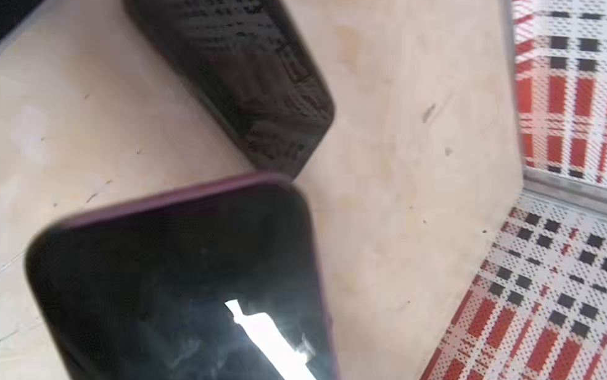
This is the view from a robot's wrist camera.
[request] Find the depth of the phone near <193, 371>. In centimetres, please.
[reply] 10.6 cm, roughly.
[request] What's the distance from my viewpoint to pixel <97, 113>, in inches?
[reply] Close to 8.1 in.
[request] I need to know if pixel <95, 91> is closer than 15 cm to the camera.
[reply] No.
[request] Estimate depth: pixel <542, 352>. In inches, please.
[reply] I'd estimate 25.5 in.
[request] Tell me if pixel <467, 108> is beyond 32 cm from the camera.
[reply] Yes.
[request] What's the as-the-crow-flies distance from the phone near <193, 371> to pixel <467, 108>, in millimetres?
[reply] roughly 456 mm
